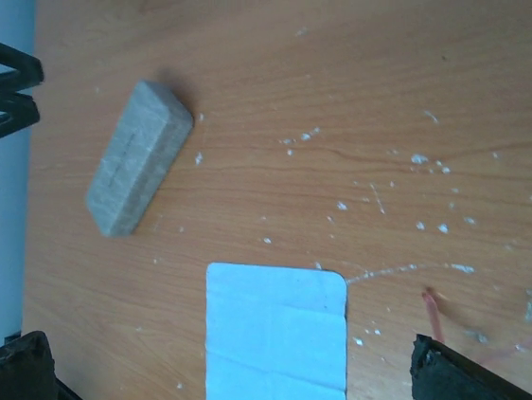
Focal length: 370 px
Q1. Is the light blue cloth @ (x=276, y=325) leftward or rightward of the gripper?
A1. right

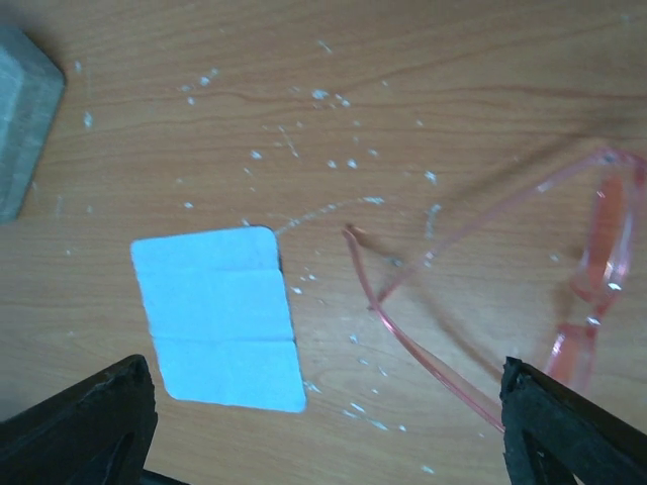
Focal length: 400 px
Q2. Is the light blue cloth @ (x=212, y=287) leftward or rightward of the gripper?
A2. left

